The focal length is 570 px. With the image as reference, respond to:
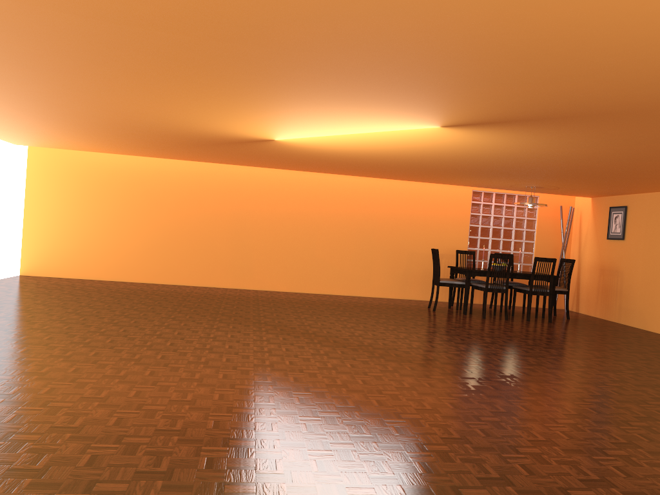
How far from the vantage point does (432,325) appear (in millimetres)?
6062

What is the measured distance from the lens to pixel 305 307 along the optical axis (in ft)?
22.0

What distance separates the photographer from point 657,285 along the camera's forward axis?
6.94m

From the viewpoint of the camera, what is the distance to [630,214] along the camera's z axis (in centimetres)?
753

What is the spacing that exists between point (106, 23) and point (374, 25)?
1156 mm

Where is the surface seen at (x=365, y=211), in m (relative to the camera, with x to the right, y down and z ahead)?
(0.53, -0.54, 8.40)

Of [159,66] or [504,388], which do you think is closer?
[159,66]

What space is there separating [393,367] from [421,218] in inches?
190

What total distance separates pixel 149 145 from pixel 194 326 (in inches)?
98.2

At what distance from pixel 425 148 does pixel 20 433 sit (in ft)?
12.7

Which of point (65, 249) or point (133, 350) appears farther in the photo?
point (65, 249)

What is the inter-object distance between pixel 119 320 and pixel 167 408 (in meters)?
2.46

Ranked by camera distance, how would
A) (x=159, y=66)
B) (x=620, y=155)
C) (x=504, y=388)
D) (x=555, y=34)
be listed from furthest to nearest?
(x=620, y=155) > (x=504, y=388) > (x=159, y=66) > (x=555, y=34)

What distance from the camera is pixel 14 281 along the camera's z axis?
708 centimetres

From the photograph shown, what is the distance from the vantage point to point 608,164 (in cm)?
522

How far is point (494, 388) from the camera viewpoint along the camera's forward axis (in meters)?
3.59

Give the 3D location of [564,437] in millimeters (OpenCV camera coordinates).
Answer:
(1130, 913, 2749)

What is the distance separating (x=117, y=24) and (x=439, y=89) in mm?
1644

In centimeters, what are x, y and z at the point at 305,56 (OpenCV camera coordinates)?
(-12, -90, 270)

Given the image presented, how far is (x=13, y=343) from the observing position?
12.4 feet

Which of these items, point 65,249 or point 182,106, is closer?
point 182,106

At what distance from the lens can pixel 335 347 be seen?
14.7 ft

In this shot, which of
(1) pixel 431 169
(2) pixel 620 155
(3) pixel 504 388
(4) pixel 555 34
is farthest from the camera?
(1) pixel 431 169
